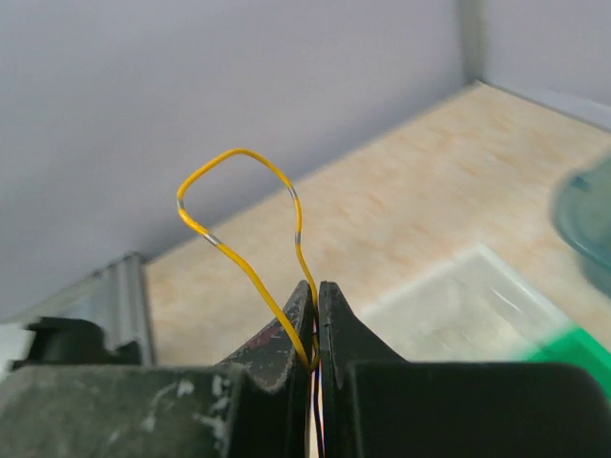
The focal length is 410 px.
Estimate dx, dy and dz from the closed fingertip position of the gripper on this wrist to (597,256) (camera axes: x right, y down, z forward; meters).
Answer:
(0.252, 0.003, 0.197)

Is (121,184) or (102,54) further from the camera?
(121,184)

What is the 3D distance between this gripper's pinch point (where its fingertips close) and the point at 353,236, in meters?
0.45

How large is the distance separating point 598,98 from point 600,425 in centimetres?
73.2

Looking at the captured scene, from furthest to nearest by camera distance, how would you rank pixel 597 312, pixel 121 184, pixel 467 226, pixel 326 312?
1. pixel 121 184
2. pixel 467 226
3. pixel 597 312
4. pixel 326 312

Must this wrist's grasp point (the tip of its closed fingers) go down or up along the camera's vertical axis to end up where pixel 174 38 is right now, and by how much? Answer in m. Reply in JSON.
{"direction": "up", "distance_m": 0.292}

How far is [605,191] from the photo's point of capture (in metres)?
0.43

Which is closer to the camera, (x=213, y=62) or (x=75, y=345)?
(x=75, y=345)

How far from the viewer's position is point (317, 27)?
658 millimetres

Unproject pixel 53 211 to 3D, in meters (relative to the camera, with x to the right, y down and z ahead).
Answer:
(-0.390, -0.027, 0.663)

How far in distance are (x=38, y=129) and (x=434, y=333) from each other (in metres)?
0.59

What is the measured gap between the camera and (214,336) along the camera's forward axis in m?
0.55

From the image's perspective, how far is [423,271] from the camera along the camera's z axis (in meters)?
0.50

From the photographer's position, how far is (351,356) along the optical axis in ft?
0.26

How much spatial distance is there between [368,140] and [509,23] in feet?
1.01

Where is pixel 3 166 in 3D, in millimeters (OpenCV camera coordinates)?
(-426, -88, 606)

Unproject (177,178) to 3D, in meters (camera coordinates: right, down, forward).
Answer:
(-0.213, -0.084, 0.706)

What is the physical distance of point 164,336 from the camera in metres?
0.58

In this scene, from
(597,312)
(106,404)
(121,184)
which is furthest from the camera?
(121,184)

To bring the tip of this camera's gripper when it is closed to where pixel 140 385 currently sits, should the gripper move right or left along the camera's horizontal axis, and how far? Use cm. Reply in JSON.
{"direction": "left", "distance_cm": 1.9}

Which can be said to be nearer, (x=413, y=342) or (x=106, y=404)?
(x=106, y=404)

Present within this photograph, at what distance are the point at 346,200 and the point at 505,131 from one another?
27.9 cm

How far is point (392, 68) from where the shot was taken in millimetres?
741

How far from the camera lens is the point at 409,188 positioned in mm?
621

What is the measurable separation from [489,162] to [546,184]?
0.09 m

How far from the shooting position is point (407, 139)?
0.71m

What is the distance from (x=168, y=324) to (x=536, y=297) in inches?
18.55
